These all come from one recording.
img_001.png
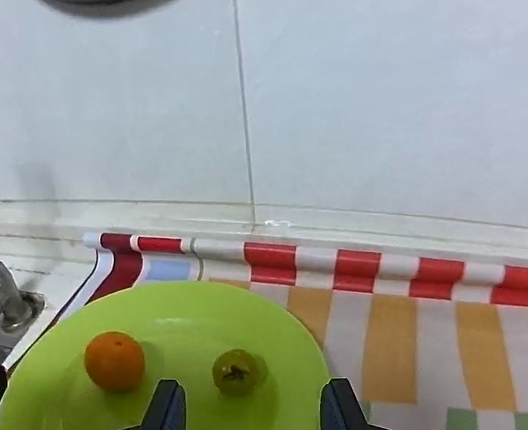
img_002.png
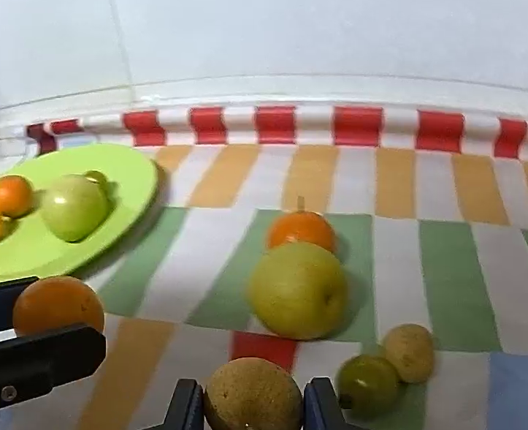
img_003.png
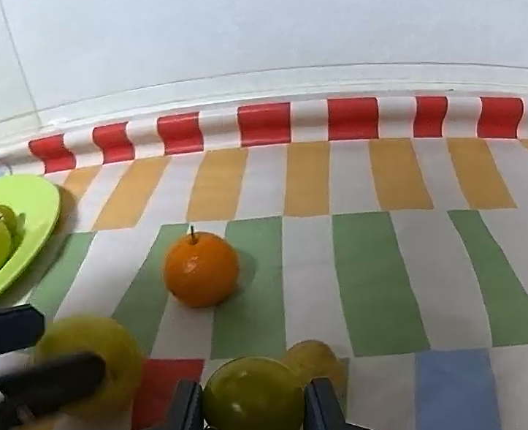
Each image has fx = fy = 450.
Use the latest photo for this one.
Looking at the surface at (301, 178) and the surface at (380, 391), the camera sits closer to the surface at (380, 391).
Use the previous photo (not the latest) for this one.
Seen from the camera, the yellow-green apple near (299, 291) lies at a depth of 0.205 metres.
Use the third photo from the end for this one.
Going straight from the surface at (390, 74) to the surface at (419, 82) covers 0.021 metres.
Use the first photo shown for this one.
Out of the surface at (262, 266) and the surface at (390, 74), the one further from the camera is the surface at (262, 266).
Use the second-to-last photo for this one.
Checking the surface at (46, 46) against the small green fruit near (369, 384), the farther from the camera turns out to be the surface at (46, 46).
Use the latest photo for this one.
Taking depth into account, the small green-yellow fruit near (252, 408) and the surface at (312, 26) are 0.323 metres apart.
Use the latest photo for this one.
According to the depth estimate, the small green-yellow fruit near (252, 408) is 0.104 metres from the camera.
